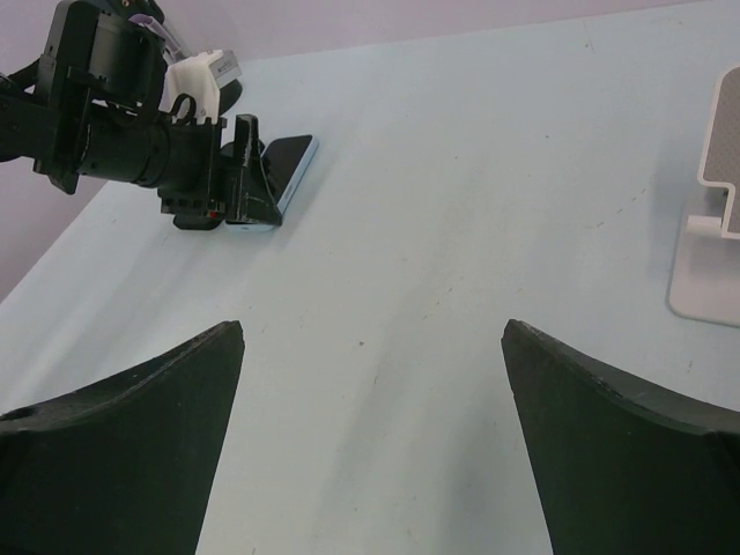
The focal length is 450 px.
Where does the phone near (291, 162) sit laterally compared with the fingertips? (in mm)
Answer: 99 mm left
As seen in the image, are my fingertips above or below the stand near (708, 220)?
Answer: below
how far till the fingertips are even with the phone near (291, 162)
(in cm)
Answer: around 37.1 cm
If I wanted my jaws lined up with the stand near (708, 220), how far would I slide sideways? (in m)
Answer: 0.186 m right
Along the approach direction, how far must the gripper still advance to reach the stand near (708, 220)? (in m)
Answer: around 0.101 m
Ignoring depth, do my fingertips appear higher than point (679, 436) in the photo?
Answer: yes
